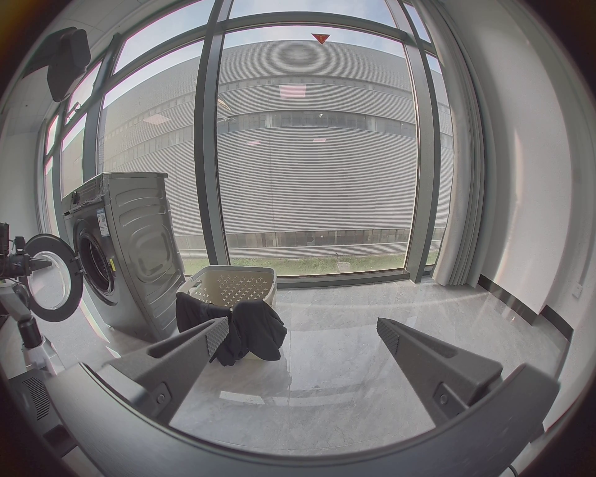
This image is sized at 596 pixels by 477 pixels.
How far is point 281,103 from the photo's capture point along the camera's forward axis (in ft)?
2.744

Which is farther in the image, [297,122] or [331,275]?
[331,275]

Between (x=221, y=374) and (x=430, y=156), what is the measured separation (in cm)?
170.1

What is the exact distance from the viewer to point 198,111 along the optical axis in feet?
2.296

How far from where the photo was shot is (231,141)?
2.965 feet

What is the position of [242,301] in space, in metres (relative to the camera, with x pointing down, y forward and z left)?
(0.205, 0.486, 0.178)

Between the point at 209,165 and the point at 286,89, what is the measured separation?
0.697 m

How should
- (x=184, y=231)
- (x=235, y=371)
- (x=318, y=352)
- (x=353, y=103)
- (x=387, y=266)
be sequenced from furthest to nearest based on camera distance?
(x=387, y=266) > (x=184, y=231) > (x=353, y=103) > (x=318, y=352) > (x=235, y=371)

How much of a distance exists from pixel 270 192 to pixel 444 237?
4.261 feet

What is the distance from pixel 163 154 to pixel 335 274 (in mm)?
1589

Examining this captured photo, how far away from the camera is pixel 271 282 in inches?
28.57

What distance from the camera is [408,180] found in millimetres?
1014

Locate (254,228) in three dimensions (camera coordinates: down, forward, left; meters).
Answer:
(-0.071, 1.094, 0.302)

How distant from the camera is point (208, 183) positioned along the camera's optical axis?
0.868 metres

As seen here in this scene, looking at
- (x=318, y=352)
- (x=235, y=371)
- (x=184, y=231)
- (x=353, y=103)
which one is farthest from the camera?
(x=184, y=231)

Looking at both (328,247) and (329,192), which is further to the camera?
(328,247)

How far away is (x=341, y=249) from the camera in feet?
3.821

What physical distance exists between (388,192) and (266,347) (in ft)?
3.848

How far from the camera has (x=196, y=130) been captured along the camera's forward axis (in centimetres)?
73.8

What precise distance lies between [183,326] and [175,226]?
872 millimetres

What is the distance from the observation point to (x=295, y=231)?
3.647 ft

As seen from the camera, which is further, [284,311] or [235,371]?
[284,311]

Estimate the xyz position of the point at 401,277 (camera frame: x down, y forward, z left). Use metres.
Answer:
(0.319, 1.160, -0.841)
